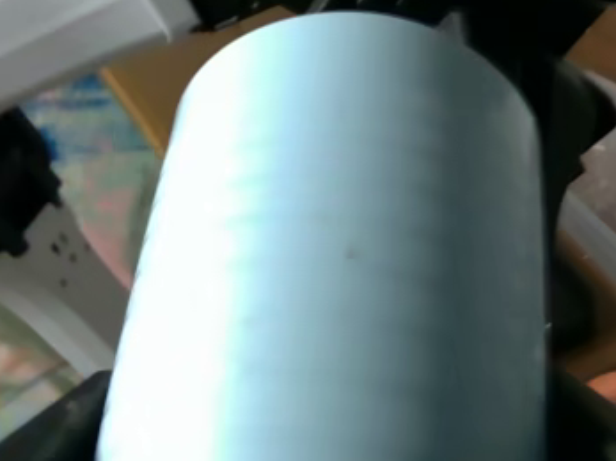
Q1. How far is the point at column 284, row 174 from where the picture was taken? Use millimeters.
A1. 79 mm

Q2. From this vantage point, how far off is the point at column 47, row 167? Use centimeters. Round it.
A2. 38 cm

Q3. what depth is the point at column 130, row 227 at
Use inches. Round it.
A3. 41 in

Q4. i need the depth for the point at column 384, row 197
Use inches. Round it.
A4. 3 in

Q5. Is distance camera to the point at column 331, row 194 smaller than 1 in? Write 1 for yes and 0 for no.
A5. 0

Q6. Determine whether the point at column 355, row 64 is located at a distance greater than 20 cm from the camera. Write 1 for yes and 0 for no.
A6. 0

